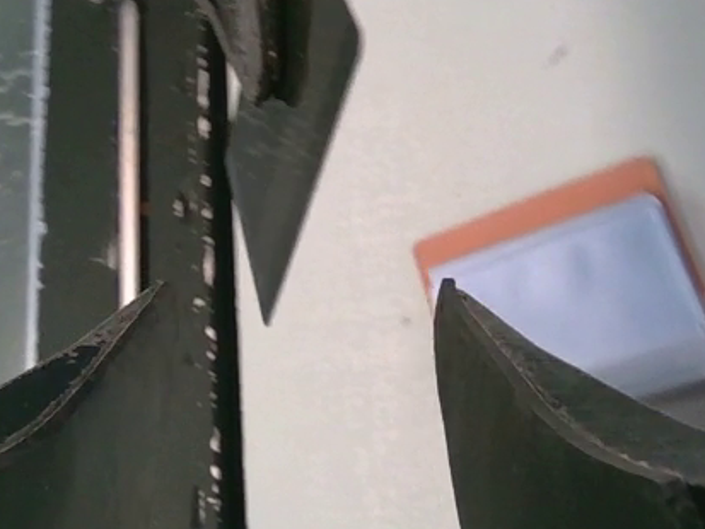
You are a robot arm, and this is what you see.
Question: does the spot at pixel [545, 197] sit closer to the lens than the spot at pixel [145, 57] does
Answer yes or no.
Answer: yes

Question: How far back from the lens is the spot at pixel [504, 468] in metres?
Answer: 0.101 metres

Question: Looking at this photo, is the spot at pixel [651, 466] or the spot at pixel [536, 34] farther from where the picture was taken?
Answer: the spot at pixel [536, 34]

Question: Tell me the distance between the camera and the spot at pixel [468, 388]. Measure in metres.
Answer: 0.122 metres

